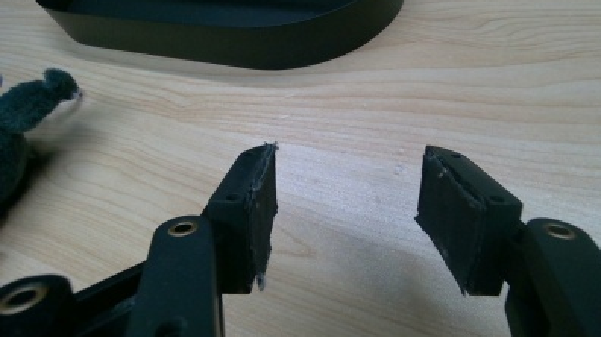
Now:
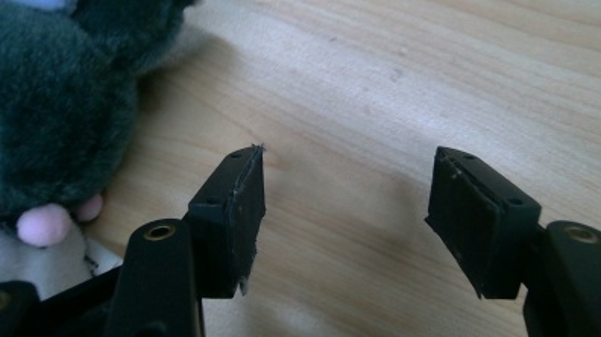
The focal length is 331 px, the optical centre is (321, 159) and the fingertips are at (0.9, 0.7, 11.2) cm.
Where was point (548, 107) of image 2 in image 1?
[541, 174]
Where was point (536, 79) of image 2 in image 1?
[523, 154]
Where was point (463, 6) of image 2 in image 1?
[444, 112]
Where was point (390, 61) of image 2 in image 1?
[392, 160]
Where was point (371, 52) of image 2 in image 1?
[375, 156]
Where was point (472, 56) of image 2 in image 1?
[460, 145]
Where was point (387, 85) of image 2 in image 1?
[392, 178]
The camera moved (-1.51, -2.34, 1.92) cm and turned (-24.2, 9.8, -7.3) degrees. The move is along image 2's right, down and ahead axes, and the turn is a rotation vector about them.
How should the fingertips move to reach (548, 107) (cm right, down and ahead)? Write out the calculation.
Match in image 1: (541, 174)
Lens distortion: small
Corrected for the turn = (541, 174) rotated by (24.2, -9.8, 7.3) degrees = (481, 58)
Parallax in x = 481 - 548 = -67 px
Pixels from centre = 481 - 321 = 160 px
Depth = (focal length · move right - pixels from centre · move ahead) / parallax = (331 · (-1.51) - 160 · 1.92) / (-67) = (-499.81 - 307.2) / (-67) = -807.01 / (-67) = 12.0 cm
Right of the camera = (x - centre x) · depth / focal length = (548 - 321) · 12.0 / 331 = 8.2 cm
Down from the camera = (y - centre y) · depth / focal length = (107 - 159) · 12.0 / 331 = -1.9 cm
Offset = (right, down, depth) - fingertips = (8.2, -1.9, 12.0) - (0.9, 0.7, 11.2) = (7.3, -2.6, 0.8) cm
Would the fingertips close on that exact spot? no
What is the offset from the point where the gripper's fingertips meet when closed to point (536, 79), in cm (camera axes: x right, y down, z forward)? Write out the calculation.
Match in image 1: (523, 154)
Lens distortion: small
Corrected for the turn = (523, 154) rotated by (24.2, -9.8, 7.3) degrees = (472, 35)
Parallax in x = 472 - 536 = -64 px
Pixels from centre = 472 - 321 = 151 px
Depth = (focal length · move right - pixels from centre · move ahead) / parallax = (331 · (-1.51) - 151 · 1.92) / (-64) = (-499.81 - 289.92) / (-64) = -789.73 / (-64) = 12.3 cm
Right of the camera = (x - centre x) · depth / focal length = (536 - 321) · 12.3 / 331 = 8.0 cm
Down from the camera = (y - centre y) · depth / focal length = (79 - 159) · 12.3 / 331 = -3.0 cm
Offset = (right, down, depth) - fingertips = (8.0, -3.0, 12.3) - (0.9, 0.7, 11.2) = (7.1, -3.7, 1.1) cm
Would the fingertips close on that exact spot? no
